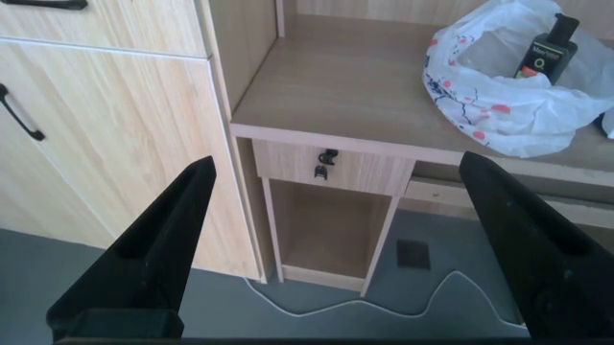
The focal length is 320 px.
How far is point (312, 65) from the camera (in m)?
0.654
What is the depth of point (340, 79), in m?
0.624
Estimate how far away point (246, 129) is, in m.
0.540
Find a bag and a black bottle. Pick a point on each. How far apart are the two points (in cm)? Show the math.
Bag: pixel (521, 115), depth ≈ 47.8 cm
Black bottle: pixel (551, 53), depth ≈ 53.3 cm
Difference in the image plane ≈ 14.8 cm
Depth difference = 53.3 − 47.8 = 5.5 cm
Distance = √(difference in the image plane² + depth difference²) = √(14.8² + 5.5²) = 15.8 cm
